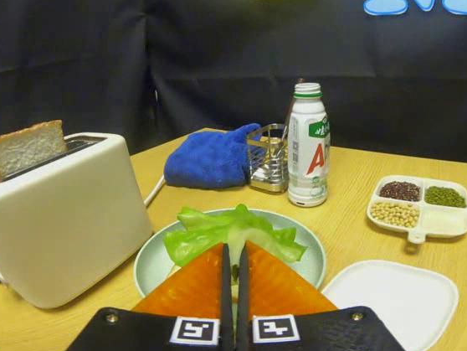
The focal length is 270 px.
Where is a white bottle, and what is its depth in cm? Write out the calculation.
Location: (308, 147)
Edge pixels: (287, 143), (330, 143)
Size in pixels = 330 - 287 = 43 px
Real size: about 6.1 cm
Depth = focal length * real size / size in pixels = 270 * 6.1 / 43 = 38.3 cm
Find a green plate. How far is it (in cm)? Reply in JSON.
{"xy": [308, 260], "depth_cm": 27.5}
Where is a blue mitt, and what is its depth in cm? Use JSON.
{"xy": [208, 159], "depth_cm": 49.8}
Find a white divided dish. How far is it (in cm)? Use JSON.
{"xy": [420, 205], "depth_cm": 31.7}
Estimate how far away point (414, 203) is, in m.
0.327
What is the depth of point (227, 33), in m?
0.833
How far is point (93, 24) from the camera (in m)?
0.867
